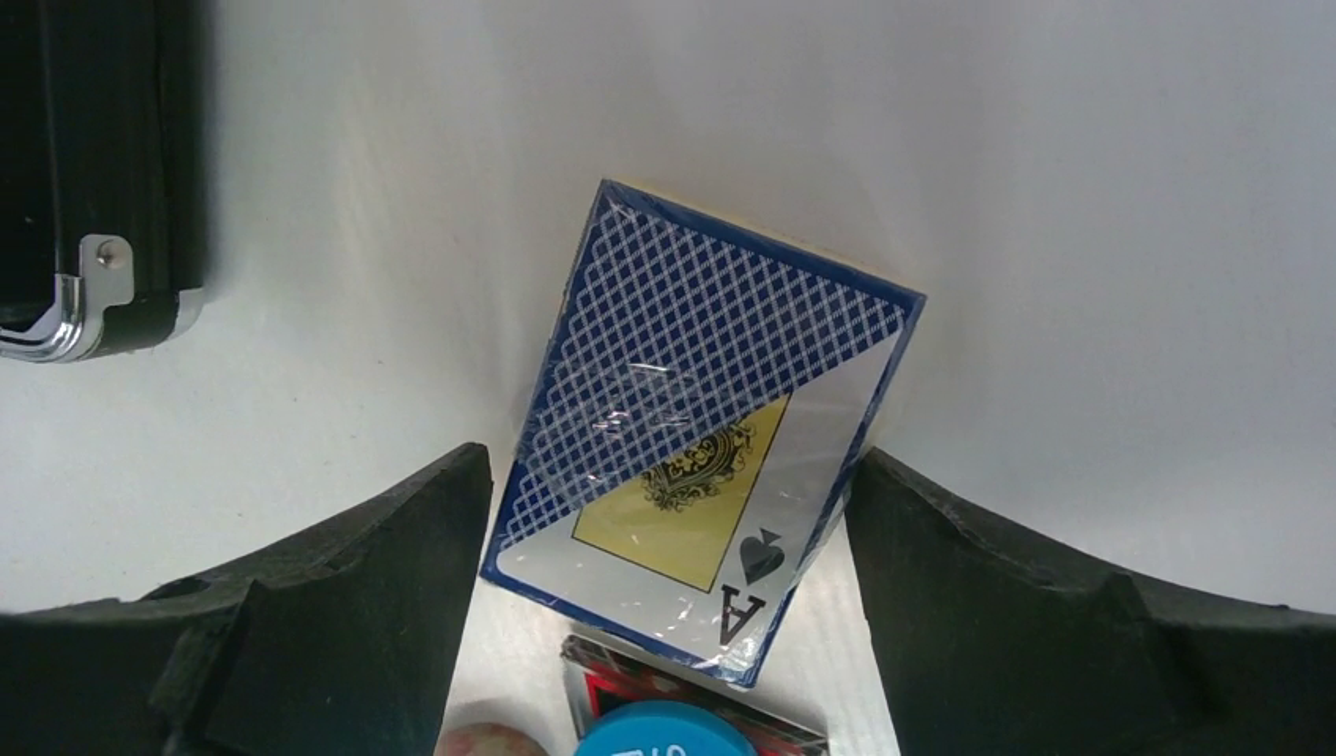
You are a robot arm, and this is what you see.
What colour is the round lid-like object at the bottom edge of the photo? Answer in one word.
Blue
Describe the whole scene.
Two dark gripper fingers reach in from the bottom corners, on either side of a pack of playing cards on a pale surface. A black item with a metal corner fitting is at the upper left. A few partly visible objects, including a round lid-like one, sit at the bottom edge.
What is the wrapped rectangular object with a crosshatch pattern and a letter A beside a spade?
A deck of playing cards
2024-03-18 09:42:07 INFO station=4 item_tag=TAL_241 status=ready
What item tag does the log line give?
TAL_241
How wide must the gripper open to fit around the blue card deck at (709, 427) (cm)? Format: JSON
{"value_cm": 6.5}
